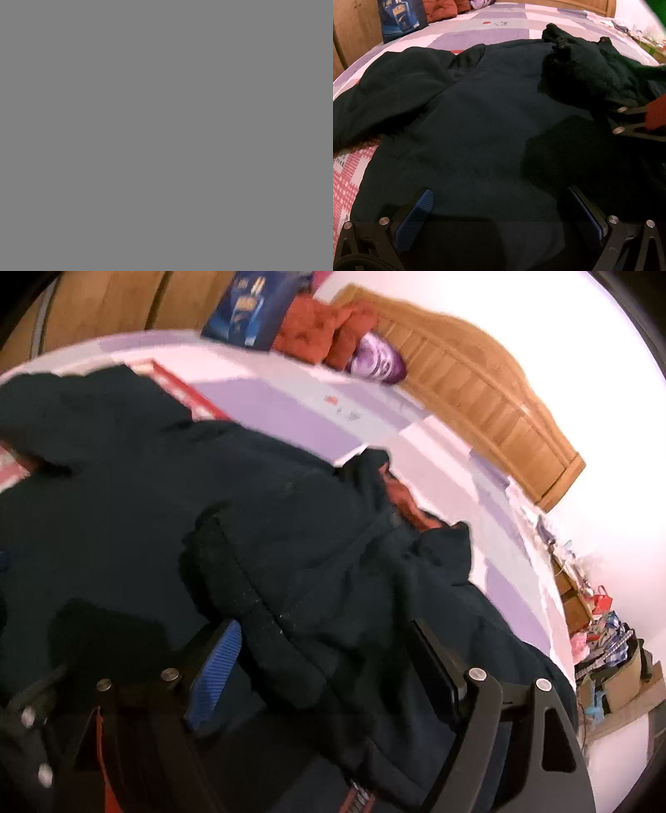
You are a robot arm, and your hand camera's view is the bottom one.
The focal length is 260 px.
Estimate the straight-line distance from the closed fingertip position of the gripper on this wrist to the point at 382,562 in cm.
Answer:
6.0

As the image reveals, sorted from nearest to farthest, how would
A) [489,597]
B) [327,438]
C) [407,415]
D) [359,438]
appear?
1. [489,597]
2. [327,438]
3. [359,438]
4. [407,415]

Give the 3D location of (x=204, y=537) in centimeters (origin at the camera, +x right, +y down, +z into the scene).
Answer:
(-6.3, -0.8, 12.0)

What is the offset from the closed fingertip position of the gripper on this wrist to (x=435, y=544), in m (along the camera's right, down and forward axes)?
(0.118, -0.045, 0.136)

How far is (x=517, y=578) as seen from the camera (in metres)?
0.50

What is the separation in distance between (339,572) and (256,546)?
0.05m

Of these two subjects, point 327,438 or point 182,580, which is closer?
point 182,580

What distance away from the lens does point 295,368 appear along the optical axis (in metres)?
0.69

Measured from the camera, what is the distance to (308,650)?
11.8 centimetres

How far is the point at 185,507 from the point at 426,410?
1.62 metres

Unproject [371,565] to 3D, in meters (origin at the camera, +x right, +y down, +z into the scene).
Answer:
(0.028, 0.008, 0.166)

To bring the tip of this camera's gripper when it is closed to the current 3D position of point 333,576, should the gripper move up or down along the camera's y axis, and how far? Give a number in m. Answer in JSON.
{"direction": "up", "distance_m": 0.023}

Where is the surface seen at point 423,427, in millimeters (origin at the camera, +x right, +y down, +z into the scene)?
(421, -551, 976)

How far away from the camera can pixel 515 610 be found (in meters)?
0.39

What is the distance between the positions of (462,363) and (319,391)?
120.2 centimetres

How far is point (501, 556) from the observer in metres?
0.51

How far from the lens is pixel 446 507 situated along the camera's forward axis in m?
0.49

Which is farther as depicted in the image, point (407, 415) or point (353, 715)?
point (407, 415)

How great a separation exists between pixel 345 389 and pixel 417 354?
3.083 feet

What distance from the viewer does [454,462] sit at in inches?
33.12

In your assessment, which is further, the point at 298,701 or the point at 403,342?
the point at 403,342

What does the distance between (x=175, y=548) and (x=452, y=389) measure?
1694 millimetres

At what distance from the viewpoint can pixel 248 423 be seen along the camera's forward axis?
0.34 meters

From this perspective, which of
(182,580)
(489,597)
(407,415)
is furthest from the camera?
(407,415)

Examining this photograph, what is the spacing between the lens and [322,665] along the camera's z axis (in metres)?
0.12

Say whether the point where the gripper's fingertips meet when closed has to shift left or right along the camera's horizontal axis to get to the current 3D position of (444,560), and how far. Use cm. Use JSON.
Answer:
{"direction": "right", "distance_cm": 12.8}

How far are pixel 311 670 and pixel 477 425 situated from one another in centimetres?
168.5
